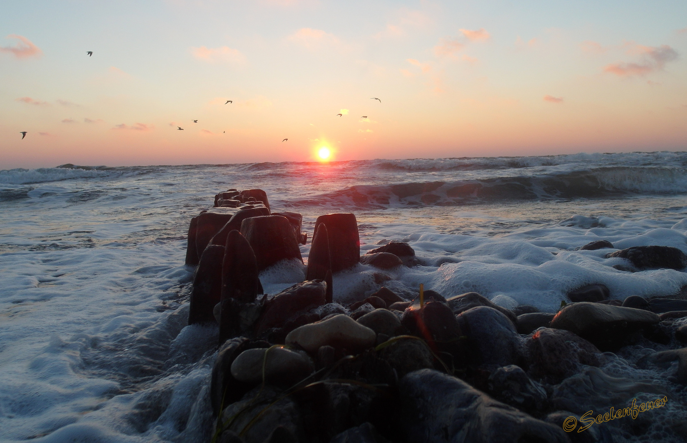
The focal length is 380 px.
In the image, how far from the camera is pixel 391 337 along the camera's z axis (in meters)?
1.79

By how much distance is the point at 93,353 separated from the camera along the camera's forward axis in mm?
2592

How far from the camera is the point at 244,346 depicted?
1801 mm

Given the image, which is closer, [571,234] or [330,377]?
[330,377]

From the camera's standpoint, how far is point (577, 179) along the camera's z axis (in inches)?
596

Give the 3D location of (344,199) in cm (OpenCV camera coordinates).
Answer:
(3, -75, 1287)

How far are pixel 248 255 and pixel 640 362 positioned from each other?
230cm

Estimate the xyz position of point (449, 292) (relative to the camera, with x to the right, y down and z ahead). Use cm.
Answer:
(99, 67, 353)

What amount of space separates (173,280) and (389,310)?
306 centimetres

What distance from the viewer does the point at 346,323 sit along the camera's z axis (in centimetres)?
172

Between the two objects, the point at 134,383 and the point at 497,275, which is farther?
the point at 497,275

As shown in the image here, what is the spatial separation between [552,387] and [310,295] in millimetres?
1424

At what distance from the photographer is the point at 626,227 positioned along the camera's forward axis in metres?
6.42

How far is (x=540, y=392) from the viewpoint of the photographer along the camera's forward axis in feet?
5.13

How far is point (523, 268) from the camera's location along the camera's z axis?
3.79m

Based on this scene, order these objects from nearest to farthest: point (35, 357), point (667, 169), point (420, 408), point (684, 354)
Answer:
point (420, 408)
point (684, 354)
point (35, 357)
point (667, 169)

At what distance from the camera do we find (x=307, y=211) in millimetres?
10930

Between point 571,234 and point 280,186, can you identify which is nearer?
point 571,234

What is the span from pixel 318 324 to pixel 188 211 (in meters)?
8.95

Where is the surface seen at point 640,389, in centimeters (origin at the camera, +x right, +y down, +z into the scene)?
(130, 74, 166)

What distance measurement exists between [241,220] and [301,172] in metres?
19.8

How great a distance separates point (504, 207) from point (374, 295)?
873 cm

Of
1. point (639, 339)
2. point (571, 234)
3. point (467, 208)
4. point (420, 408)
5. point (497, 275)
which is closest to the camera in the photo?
point (420, 408)
